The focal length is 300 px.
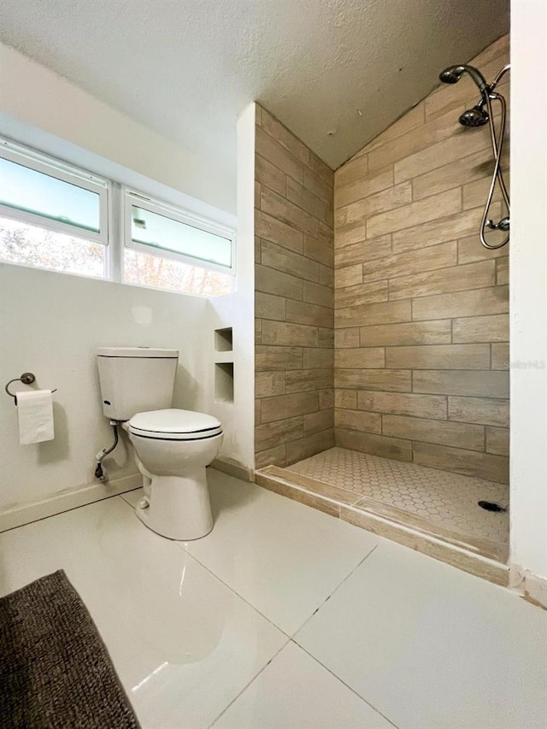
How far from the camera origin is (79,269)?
5.46 ft

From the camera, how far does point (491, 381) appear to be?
1.57 meters

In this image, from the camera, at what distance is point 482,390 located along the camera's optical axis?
1592 mm

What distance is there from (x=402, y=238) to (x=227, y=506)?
1.85 metres

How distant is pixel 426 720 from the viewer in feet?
1.90

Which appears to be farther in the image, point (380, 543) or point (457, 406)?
point (457, 406)

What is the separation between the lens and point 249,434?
1655 mm

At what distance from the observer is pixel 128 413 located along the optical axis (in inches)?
56.0

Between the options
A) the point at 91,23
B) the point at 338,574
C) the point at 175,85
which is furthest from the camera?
the point at 175,85

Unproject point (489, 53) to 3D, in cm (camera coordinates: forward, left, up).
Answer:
(161, -117, 169)

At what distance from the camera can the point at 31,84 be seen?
4.42 ft

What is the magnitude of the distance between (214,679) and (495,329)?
180cm

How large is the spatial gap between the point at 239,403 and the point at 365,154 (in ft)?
6.27

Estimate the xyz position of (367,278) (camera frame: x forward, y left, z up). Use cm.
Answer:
(204, -64, 59)

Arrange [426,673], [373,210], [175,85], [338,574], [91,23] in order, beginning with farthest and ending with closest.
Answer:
[373,210], [175,85], [91,23], [338,574], [426,673]

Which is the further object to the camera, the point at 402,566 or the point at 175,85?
the point at 175,85

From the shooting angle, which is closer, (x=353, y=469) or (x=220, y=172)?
(x=353, y=469)

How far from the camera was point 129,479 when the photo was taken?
158cm

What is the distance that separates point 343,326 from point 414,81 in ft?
4.74

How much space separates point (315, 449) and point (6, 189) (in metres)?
2.22

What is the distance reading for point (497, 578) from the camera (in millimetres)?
913

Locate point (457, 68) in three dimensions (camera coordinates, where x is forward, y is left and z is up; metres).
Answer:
(1.33, -0.83, 1.33)

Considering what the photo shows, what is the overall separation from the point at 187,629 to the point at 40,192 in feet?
6.62
